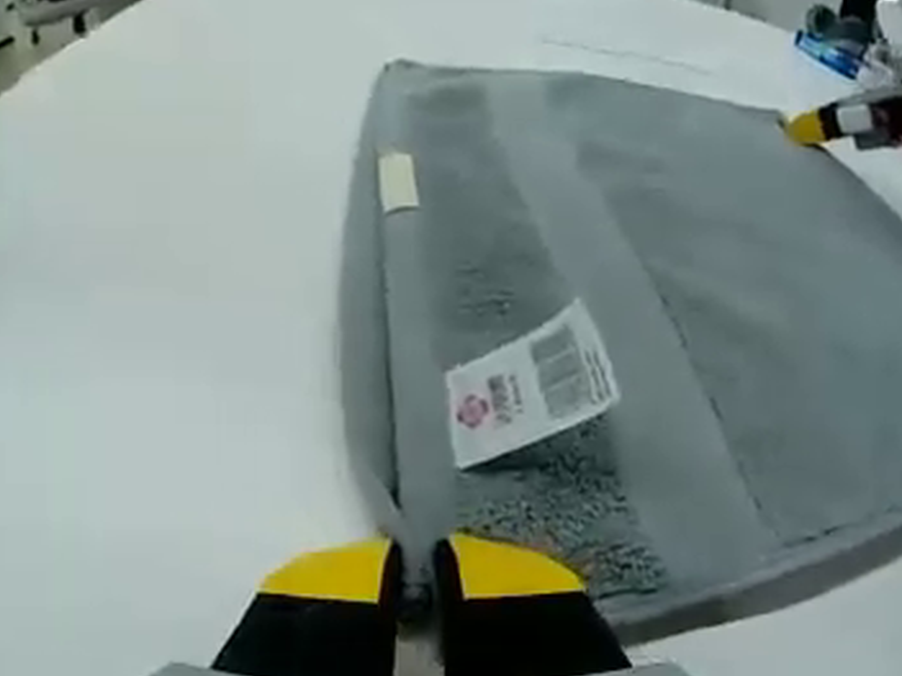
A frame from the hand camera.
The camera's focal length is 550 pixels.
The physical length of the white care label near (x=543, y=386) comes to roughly 45mm.
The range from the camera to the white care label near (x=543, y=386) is 136mm.
